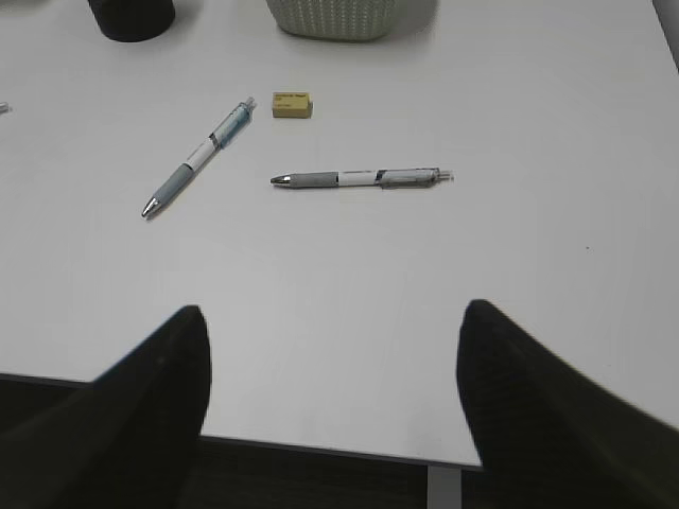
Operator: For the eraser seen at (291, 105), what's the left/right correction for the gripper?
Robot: 3.3 centimeters left
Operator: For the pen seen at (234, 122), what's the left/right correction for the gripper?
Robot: 8.1 centimeters left
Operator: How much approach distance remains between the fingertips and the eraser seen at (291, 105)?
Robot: approx. 36.3 centimeters
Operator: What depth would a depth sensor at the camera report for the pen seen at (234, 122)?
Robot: approx. 45.0 centimeters
